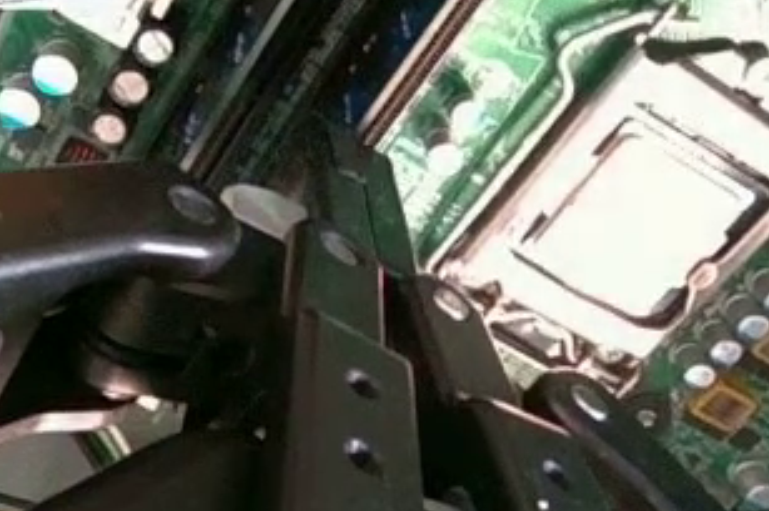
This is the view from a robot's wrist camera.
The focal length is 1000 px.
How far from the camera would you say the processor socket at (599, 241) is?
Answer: 18.8cm
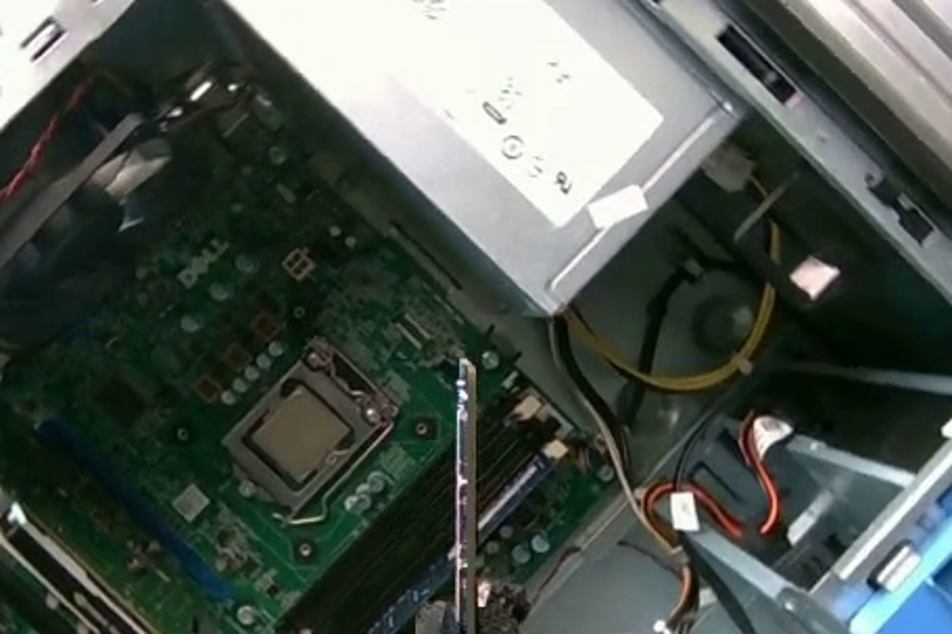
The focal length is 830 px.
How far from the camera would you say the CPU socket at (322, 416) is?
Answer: 36.4cm
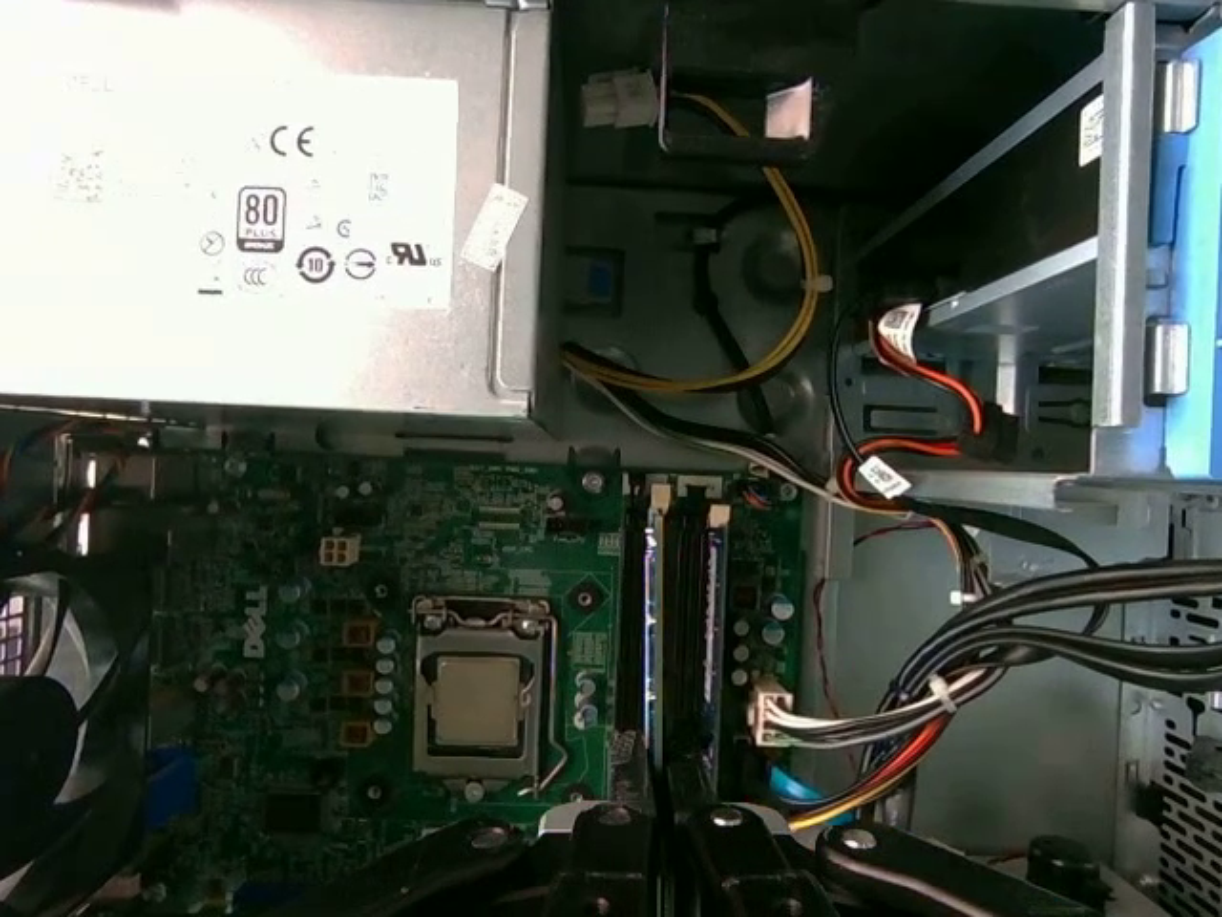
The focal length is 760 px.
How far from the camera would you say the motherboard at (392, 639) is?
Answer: 27.4cm
